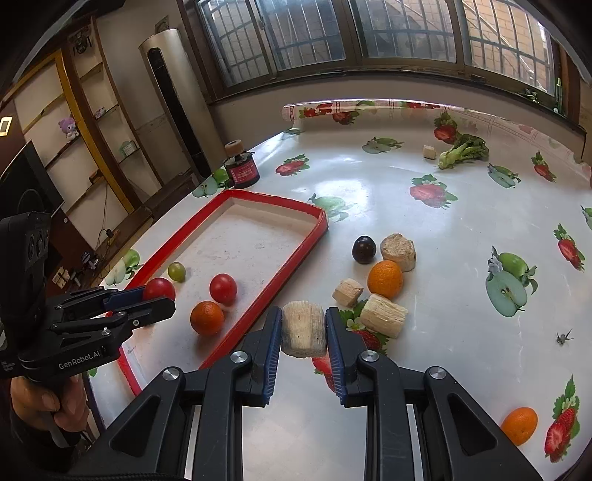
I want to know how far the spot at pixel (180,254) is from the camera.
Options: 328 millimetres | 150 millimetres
328 millimetres

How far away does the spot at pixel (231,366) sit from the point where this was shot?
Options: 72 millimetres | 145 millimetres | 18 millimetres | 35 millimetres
72 millimetres

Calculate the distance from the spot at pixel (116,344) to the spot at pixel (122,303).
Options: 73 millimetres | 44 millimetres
73 millimetres

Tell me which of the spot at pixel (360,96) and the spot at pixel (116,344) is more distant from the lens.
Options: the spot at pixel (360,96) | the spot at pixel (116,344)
the spot at pixel (360,96)

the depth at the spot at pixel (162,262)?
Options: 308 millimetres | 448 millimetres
308 millimetres

